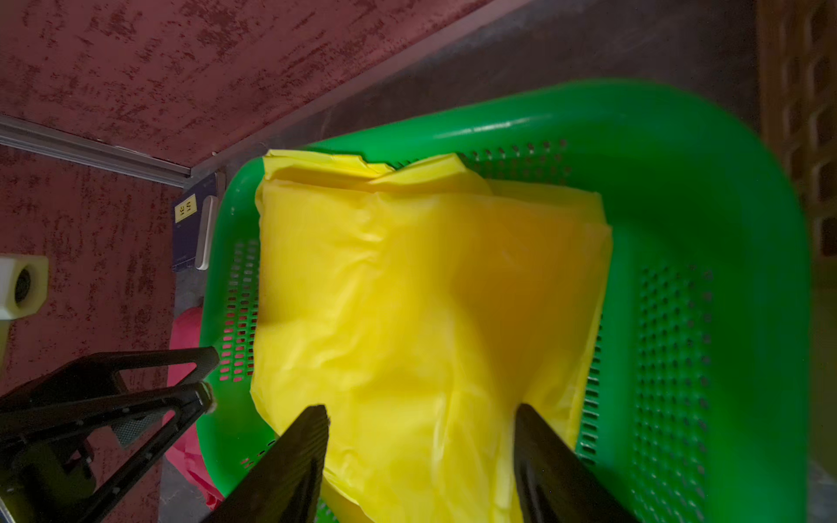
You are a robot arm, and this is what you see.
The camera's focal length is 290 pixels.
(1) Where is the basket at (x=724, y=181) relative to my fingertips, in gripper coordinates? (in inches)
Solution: Right 4.0 in; up 2.6 in; forward 1.4 in.
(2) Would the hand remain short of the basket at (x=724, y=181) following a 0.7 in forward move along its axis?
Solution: Yep.
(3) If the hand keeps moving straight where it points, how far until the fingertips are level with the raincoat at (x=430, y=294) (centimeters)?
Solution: 6.9 cm.
